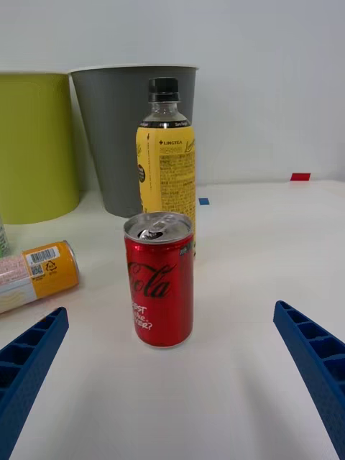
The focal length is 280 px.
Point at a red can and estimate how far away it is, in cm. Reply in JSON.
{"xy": [159, 279], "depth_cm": 20.1}
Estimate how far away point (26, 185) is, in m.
0.447
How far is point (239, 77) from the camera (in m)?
0.543
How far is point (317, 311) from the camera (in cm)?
27.0
